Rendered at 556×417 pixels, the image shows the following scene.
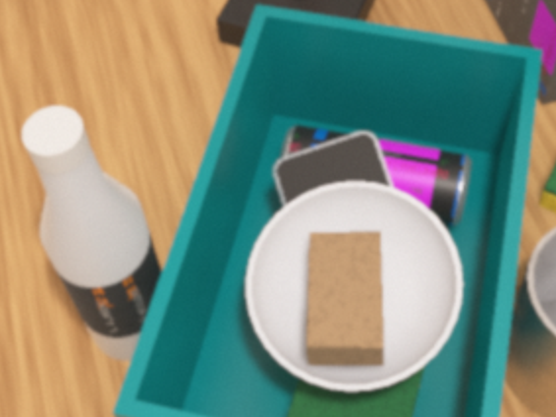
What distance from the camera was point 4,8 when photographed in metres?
0.819

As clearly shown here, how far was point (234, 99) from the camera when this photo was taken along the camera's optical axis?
606 mm

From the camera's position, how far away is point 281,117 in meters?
0.741

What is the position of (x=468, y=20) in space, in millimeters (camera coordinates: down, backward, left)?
(-162, -788, -165)

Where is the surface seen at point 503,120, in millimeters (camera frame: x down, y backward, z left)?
(-65, -677, -167)

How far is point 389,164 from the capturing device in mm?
651

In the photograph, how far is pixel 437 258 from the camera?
572 mm

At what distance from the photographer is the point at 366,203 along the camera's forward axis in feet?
1.935

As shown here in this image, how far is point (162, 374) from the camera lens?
553 millimetres

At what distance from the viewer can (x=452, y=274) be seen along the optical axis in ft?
1.828

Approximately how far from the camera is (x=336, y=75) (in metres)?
0.679
